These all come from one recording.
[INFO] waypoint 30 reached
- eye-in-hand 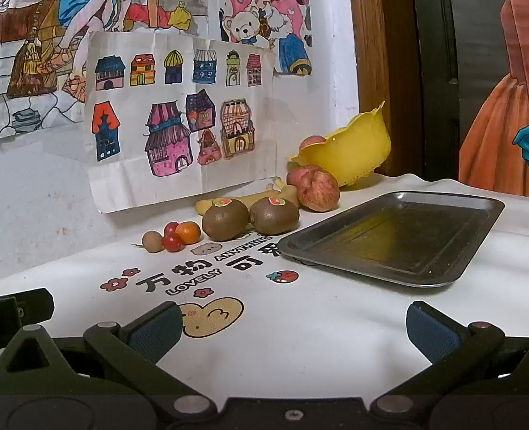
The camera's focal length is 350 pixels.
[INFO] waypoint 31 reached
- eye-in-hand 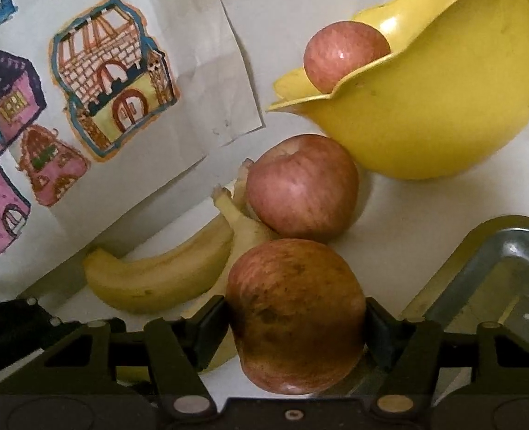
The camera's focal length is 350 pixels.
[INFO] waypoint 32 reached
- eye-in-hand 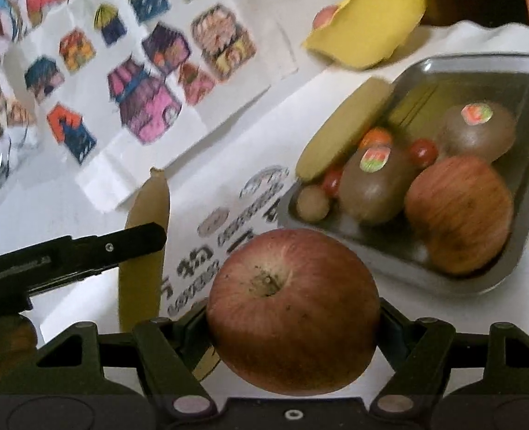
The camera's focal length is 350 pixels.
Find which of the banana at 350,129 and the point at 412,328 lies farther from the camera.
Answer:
the banana at 350,129
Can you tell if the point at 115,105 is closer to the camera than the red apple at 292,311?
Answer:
no
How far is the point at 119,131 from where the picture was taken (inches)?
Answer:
16.0 in
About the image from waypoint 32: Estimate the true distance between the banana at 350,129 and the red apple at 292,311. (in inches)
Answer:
8.5 in
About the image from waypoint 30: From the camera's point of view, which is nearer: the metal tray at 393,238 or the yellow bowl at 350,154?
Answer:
the metal tray
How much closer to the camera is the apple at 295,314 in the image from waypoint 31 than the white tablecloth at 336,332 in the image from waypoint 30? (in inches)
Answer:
5.1 in
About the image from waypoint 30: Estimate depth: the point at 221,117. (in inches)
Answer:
22.1 in
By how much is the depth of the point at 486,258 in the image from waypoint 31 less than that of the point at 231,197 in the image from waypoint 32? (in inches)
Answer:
8.7 in
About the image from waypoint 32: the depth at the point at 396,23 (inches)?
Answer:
14.2 in
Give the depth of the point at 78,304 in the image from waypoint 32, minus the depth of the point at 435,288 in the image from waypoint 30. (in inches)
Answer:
4.7 in
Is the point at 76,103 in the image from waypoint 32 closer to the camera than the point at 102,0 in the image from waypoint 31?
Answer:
no
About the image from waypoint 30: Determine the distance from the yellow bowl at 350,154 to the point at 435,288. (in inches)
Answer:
13.4 in
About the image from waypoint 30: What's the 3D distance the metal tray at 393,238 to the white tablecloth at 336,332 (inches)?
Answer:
7.5 in
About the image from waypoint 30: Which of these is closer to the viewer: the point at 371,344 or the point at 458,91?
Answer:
the point at 371,344
